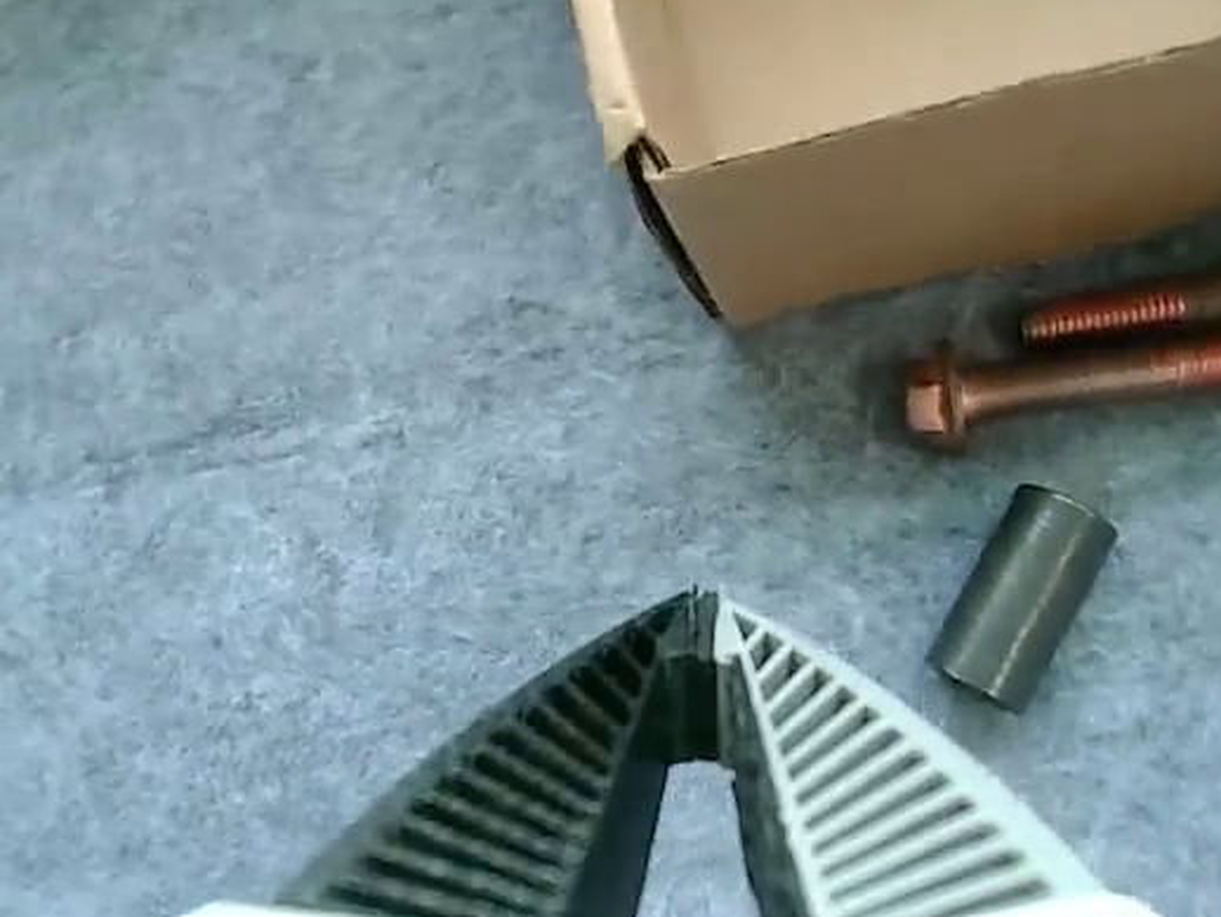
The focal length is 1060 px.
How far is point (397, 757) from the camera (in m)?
0.192
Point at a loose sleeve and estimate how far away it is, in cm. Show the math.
Pixel: (1019, 599)
Edge pixels: (972, 690), (1074, 501)
Apparent size = sqrt((1074 - 972)^2 + (690 - 501)^2) = 215 px
Actual size: about 3.4 cm
Distance = focal length * actual size / apparent size = 1060 * 3.4 / 215 = 16.8 cm
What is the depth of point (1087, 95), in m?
0.138
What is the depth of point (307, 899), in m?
0.080
